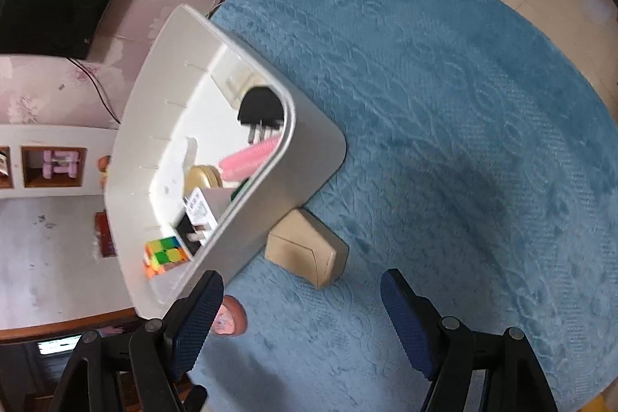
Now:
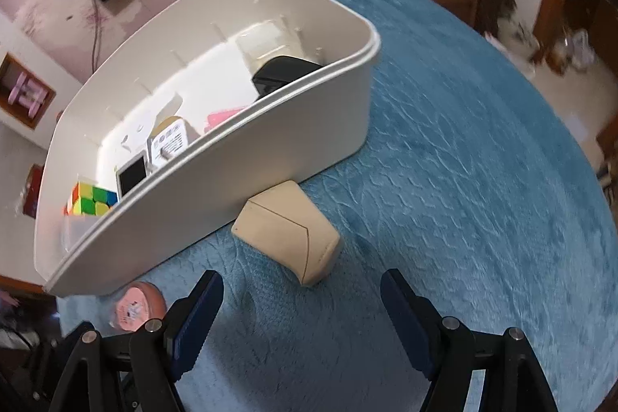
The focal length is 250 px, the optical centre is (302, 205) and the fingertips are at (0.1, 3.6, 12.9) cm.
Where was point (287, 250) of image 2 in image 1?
[302, 268]
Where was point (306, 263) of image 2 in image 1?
[317, 276]
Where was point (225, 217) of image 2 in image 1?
[259, 243]
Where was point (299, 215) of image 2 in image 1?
[305, 240]
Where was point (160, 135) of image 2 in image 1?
[189, 201]
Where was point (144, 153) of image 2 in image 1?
[186, 209]
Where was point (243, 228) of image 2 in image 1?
[271, 255]
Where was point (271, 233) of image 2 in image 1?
[289, 256]
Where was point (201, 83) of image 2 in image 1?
[203, 121]
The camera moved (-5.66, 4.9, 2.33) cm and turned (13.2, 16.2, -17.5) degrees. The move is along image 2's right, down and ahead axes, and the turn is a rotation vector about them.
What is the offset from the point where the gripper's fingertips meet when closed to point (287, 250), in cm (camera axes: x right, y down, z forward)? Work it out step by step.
Match in image 1: (302, 268)
Lens distortion: small
Without the rotation = (302, 268) rotated by (-13.2, -16.2, 17.5) degrees = (195, 324)
Parallax in x = 195 − 287 = -92 px
Pixels from centre = 195 − 302 = -107 px
Depth = (focal length × move right − pixels from centre × move ahead) ÷ parallax = (250 × (-5.66) − (-107) × 2.33) ÷ (-92) = (-1415 − (-249.31)) ÷ (-92) = -1165.69 ÷ (-92) = 12.7 cm
Right of the camera = (x − centre x) × depth ÷ focal length = (287 − 302) × 12.7 ÷ 250 = -0.8 cm
Down from the camera = (y − centre y) × depth ÷ focal length = (250 − 205) × 12.7 ÷ 250 = 2.3 cm
Offset = (right, down, depth) − fingertips = (-0.8, 2.3, 12.7) − (0.1, 3.6, 12.9) = (-0.9, -1.3, -0.2) cm
Between the fingers? maybe
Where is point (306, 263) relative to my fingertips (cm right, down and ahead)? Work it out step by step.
Match in image 1: (317, 276)
Lens distortion: small
Without the rotation = (317, 276) rotated by (-13.2, -16.2, 17.5) degrees = (209, 337)
Parallax in x = 209 − 306 = -97 px
Pixels from centre = 209 − 302 = -93 px
Depth = (focal length × move right − pixels from centre × move ahead) ÷ parallax = (250 × (-5.66) − (-93) × 2.33) ÷ (-97) = (-1415 − (-216.69)) ÷ (-97) = -1198.31 ÷ (-97) = 12.4 cm
Right of the camera = (x − centre x) × depth ÷ focal length = (306 − 302) × 12.4 ÷ 250 = 0.2 cm
Down from the camera = (y − centre y) × depth ÷ focal length = (263 − 205) × 12.4 ÷ 250 = 2.9 cm
Offset = (right, down, depth) − fingertips = (0.2, 2.9, 12.4) − (0.1, 3.6, 12.9) = (0.1, -0.7, -0.5) cm
Between the fingers? yes
